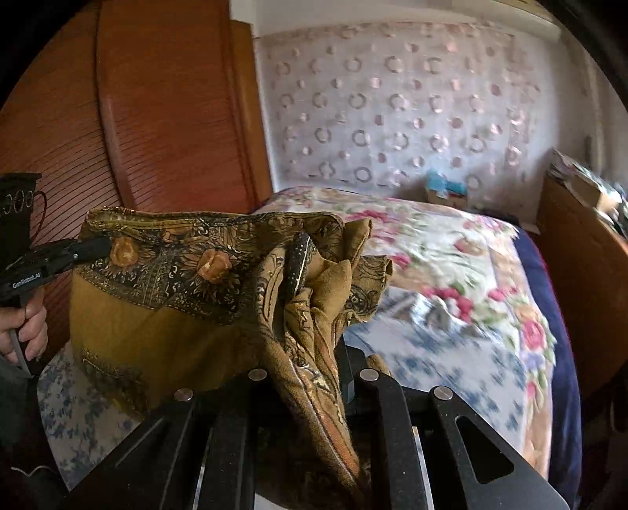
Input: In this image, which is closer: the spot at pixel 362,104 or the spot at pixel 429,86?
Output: The spot at pixel 429,86 is the nearer one.
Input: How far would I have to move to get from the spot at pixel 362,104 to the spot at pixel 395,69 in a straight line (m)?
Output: Somewhere around 0.38 metres.
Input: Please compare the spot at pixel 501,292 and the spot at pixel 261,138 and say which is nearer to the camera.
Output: the spot at pixel 501,292
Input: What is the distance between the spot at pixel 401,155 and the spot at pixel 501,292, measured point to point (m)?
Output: About 1.32 metres.
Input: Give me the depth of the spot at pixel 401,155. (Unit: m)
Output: Estimated at 1.57 metres.
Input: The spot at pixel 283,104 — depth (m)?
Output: It's about 1.66 metres away.
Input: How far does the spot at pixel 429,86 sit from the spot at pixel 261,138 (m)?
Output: roughly 1.38 metres
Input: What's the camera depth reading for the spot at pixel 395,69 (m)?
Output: I'd estimate 1.18 metres.
